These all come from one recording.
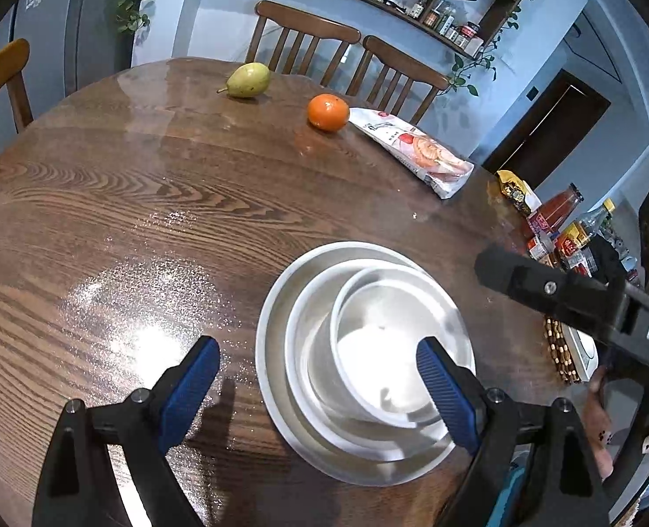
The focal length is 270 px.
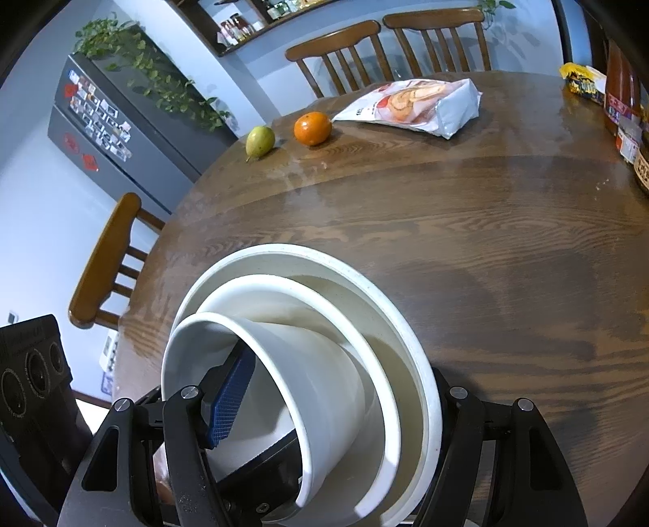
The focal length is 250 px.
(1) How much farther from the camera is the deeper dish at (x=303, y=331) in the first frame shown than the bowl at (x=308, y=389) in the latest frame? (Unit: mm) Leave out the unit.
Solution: 55
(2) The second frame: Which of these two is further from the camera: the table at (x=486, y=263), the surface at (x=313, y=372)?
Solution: table at (x=486, y=263)
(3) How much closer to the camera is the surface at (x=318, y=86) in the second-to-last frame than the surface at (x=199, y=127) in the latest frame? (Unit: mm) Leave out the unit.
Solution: 582
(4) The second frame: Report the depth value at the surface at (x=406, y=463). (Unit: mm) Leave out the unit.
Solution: 61
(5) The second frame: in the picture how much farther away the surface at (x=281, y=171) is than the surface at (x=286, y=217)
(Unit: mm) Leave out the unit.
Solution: 69
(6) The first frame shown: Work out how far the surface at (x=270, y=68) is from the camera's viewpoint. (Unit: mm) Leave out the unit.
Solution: 874
